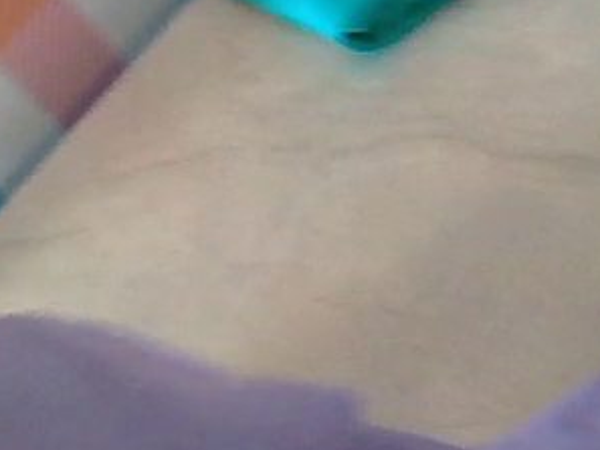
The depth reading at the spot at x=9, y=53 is 68 centimeters.
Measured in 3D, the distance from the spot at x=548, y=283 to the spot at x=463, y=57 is 17 centimeters.
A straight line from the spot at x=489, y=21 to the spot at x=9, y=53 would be 41 centimeters long.
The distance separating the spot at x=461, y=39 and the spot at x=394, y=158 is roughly 9 centimeters.
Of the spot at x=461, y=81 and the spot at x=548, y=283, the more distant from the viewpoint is the spot at x=461, y=81.
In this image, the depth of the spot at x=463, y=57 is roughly 50 centimeters.
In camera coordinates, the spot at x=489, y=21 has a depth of 50 centimeters.
